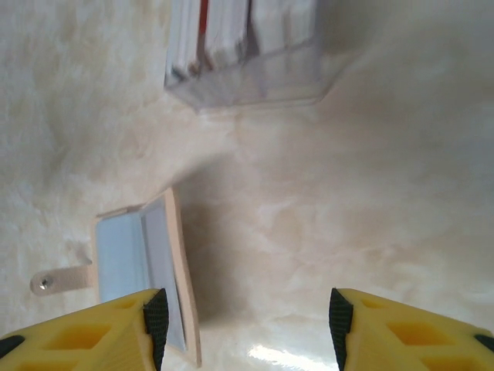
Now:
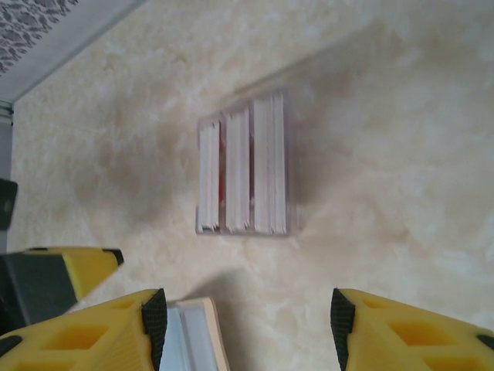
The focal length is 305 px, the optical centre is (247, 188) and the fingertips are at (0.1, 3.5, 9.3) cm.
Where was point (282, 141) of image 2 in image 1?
out of view
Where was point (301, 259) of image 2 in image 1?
[318, 137]
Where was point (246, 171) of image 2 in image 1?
out of view
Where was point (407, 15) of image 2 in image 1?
out of view
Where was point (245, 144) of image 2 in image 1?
out of view
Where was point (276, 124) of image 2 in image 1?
out of view
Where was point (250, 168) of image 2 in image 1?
out of view
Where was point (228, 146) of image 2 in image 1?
out of view
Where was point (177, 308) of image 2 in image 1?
[139, 211]
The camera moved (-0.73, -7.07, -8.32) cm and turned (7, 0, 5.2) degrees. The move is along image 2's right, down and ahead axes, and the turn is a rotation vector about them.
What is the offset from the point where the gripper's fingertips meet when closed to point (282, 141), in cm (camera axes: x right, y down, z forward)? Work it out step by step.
Match in image 1: out of view, so can't triangulate
Depth ≈ 19.6 cm
Right of the camera = (x − centre x) × depth / focal length = (282 − 247) × 19.6 / 305 = 2.2 cm
Down from the camera = (y − centre y) × depth / focal length = (141 − 188) × 19.6 / 305 = -3.0 cm
Offset = (right, down, depth) − fingertips = (2.2, -3.0, 19.6) − (0.1, 3.5, 9.3) = (2.1, -6.5, 10.3) cm
Is that point where the fingertips would close? no
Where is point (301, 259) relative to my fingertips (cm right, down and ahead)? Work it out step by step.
Match in image 1: (318, 137)
Lens distortion: small
Without the rotation = (318, 137) rotated by (-7, 0, -5.2) degrees = (314, 169)
Shift in y = 169 − 259 = -90 px
Pixels from centre = 169 − 188 = -19 px
Depth = (focal length × move down − pixels from centre × move ahead) / shift = (305 × (-7.07) − (-19) × (-8.32)) / (-90) = (-2156.35 − 158.08) / (-90) = -2314.43 / (-90) = 25.7 cm
Right of the camera = (x − centre x) × depth / focal length = (301 − 247) × 25.7 / 305 = 4.6 cm
Down from the camera = (y − centre y) × depth / focal length = (259 − 188) × 25.7 / 305 = 6.0 cm
Offset = (right, down, depth) − fingertips = (4.6, 6.0, 25.7) − (0.1, 3.5, 9.3) = (4.5, 2.5, 16.4) cm
Is that point where the fingertips would close? no
